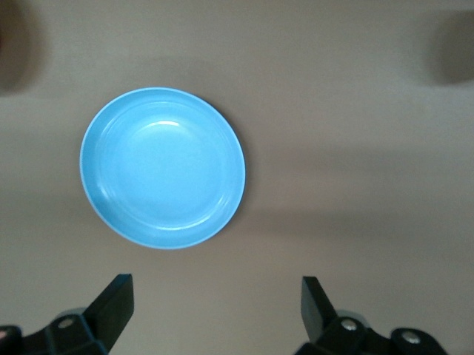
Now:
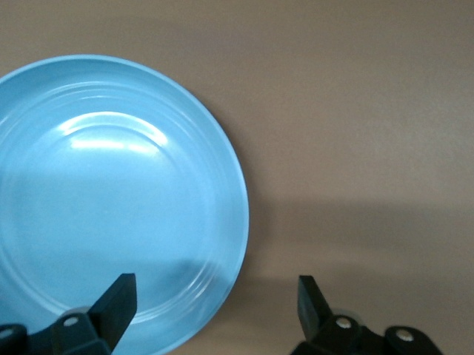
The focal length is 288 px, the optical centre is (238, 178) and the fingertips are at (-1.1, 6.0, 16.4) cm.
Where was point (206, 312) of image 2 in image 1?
[229, 213]
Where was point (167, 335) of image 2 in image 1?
[212, 227]
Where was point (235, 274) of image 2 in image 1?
[242, 194]
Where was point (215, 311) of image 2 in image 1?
[233, 213]
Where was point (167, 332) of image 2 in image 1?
[212, 225]
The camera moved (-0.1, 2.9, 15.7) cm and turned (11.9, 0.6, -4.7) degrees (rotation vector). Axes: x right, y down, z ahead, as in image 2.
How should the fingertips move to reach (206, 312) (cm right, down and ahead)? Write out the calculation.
Match in image 1: (229, 213)
Lens distortion: small
Without the rotation = (229, 213) rotated by (-11.9, -0.6, 4.7) degrees = (220, 275)
Parallax in y = 275 − 312 = -37 px
Pixels from centre = 275 − 178 = 97 px
Depth = (focal length × move down − pixels from centre × move ahead) / parallax = (288 × 2.9 − 97 × 15.7) / (-37) = (835.2 − 1522.9) / (-37) = -687.7 / (-37) = 18.6 cm
Right of the camera = (x − centre x) × depth / focal length = (206 − 238) × 18.6 / 288 = -2.1 cm
Down from the camera = (y − centre y) × depth / focal length = (312 − 178) × 18.6 / 288 = 8.7 cm
Offset = (right, down, depth) − fingertips = (-2.1, 8.7, 18.6) − (-1.1, 6.0, 16.4) = (-1.0, 2.7, 2.2) cm
If I closed now, would that point be between the fingertips? no
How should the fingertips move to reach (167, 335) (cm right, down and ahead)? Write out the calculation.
Match in image 1: (212, 227)
Lens distortion: small
Without the rotation = (212, 227) rotated by (-11.9, -0.6, 4.7) degrees = (201, 289)
Parallax in y = 289 − 335 = -46 px
Pixels from centre = 289 − 178 = 111 px
Depth = (focal length × move down − pixels from centre × move ahead) / parallax = (288 × 2.9 − 111 × 15.7) / (-46) = (835.2 − 1742.7) / (-46) = -907.5 / (-46) = 19.7 cm
Right of the camera ≈ -5.0 cm
Down from the camera ≈ 10.9 cm
Offset = (right, down, depth) − fingertips = (-5.0, 10.9, 19.7) − (-1.1, 6.0, 16.4) = (-3.9, 4.9, 3.3) cm
If I closed now, would that point be between the fingertips? no
